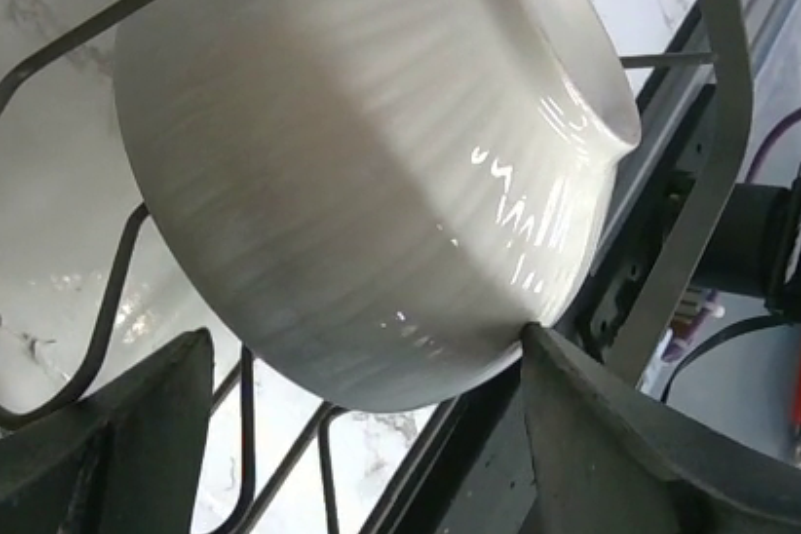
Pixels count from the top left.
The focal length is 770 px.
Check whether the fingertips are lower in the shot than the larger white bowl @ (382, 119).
Yes.
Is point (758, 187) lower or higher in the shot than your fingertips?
Higher.
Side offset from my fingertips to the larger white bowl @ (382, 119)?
Right by 0.003 metres.
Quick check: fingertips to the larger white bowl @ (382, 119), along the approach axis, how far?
0.010 metres.
